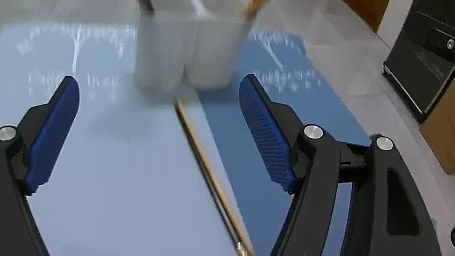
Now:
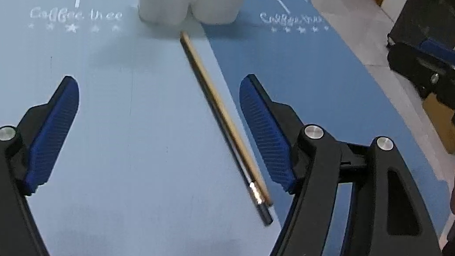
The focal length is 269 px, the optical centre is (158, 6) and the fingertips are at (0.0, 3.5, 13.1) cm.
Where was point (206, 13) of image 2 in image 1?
[200, 75]
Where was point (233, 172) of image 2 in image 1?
[221, 233]
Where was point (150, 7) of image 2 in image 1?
[145, 75]
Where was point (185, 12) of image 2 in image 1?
[180, 77]
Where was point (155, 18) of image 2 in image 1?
[151, 84]
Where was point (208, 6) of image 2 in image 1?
[202, 69]
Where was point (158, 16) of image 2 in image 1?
[153, 83]
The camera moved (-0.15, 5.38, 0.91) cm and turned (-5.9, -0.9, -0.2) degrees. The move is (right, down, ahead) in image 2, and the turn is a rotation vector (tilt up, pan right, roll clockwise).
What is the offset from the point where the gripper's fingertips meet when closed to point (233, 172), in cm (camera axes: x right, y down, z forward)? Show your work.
Same point in image 1: (221, 233)
Lens distortion: too large to triangulate
Depth ≈ 19.2 cm
Right of the camera ≈ 6.4 cm
Down from the camera ≈ 14.1 cm
Offset = (right, down, depth) - fingertips = (6.4, 14.1, 19.2) - (0.0, 3.5, 13.1) = (6.4, 10.6, 6.1) cm
Between the fingers? no
